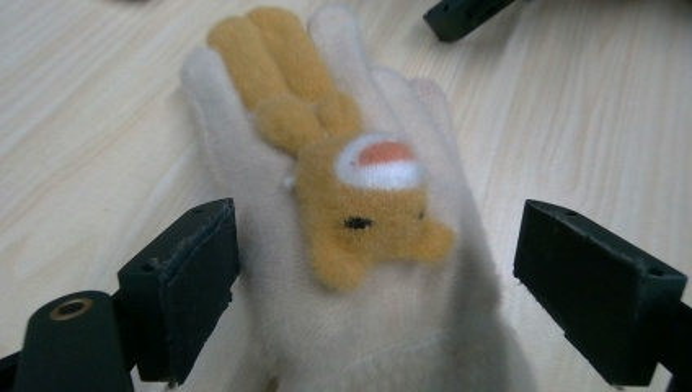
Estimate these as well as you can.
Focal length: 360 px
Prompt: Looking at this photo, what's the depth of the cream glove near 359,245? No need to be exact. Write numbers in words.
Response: ninety-six millimetres

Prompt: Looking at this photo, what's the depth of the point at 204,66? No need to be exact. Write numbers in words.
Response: one hundred forty-four millimetres

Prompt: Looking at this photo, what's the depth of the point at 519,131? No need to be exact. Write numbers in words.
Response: one hundred seventy-three millimetres

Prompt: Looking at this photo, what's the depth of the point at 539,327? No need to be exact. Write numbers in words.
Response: one hundred thirty-five millimetres

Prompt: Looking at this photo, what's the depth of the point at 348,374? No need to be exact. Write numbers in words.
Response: ninety-one millimetres

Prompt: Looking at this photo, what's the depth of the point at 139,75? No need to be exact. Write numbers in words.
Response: one hundred sixty-five millimetres

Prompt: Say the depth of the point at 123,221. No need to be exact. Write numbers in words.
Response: one hundred thirty-six millimetres

